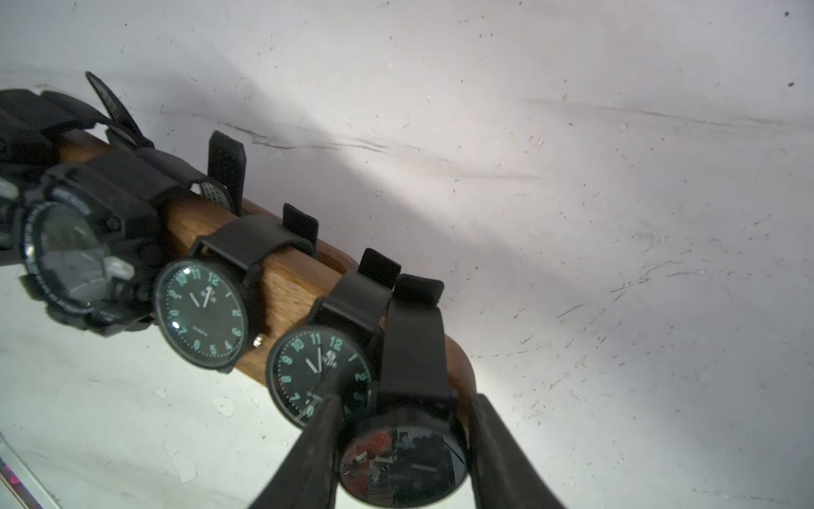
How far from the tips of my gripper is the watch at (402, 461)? 15 mm
